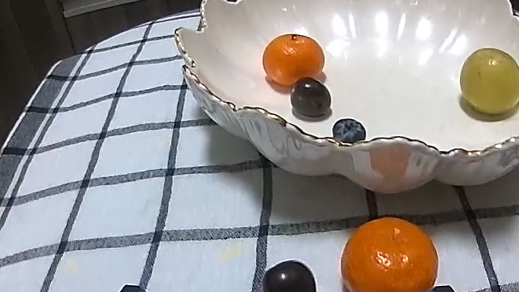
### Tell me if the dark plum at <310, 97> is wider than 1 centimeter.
Yes.

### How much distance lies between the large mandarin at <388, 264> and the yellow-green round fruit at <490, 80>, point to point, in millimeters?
About 167 millimeters.

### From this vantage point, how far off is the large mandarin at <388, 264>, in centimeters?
About 17.0 centimeters.

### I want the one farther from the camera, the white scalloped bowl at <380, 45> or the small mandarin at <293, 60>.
The white scalloped bowl.

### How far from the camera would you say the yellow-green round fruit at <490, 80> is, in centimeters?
About 25.7 centimeters.

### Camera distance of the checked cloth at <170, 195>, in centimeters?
About 25.0 centimeters.

